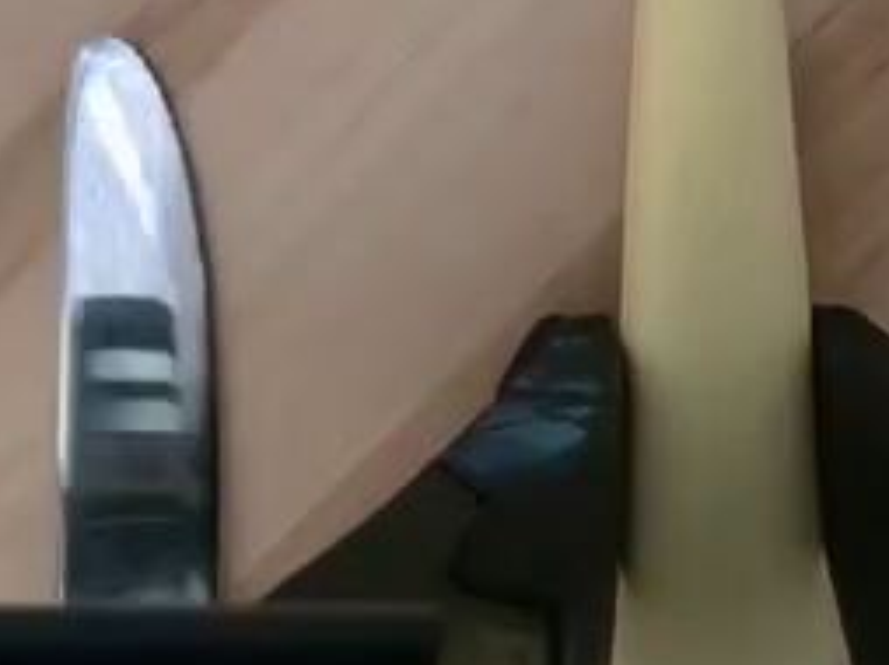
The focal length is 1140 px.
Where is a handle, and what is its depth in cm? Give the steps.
Location: (722, 649)
Edge pixels: (626, 273), (807, 278)
Apparent span = √((807 − 626)² + (278 − 273)²) = 181 px
Actual span ≈ 1.5 cm
Distance from the camera = focal length × actual span ÷ apparent span = 1140 × 1.5 ÷ 181 = 9.4 cm
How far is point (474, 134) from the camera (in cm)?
10.1
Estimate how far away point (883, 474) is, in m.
0.078
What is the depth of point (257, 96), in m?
0.102
